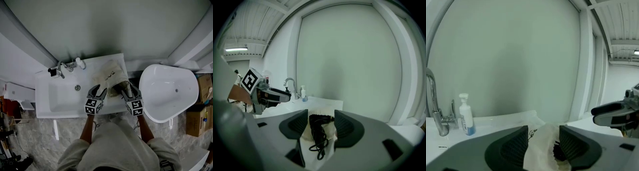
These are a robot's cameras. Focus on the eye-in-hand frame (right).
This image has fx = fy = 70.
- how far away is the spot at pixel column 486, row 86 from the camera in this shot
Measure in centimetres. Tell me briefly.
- It's about 45.9 cm away.
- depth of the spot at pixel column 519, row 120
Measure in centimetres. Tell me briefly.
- Looks like 42.3 cm.
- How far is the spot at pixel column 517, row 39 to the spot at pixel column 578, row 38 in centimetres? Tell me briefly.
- 109.2 cm
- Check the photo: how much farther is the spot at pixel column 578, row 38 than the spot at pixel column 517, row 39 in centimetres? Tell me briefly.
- Just about 44.9 cm.
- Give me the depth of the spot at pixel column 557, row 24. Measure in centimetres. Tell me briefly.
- Around 70.7 cm.
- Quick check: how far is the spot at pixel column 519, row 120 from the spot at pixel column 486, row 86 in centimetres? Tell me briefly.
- 30.7 cm
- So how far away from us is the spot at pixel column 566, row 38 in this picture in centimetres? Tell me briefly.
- Somewhere near 80.8 cm.
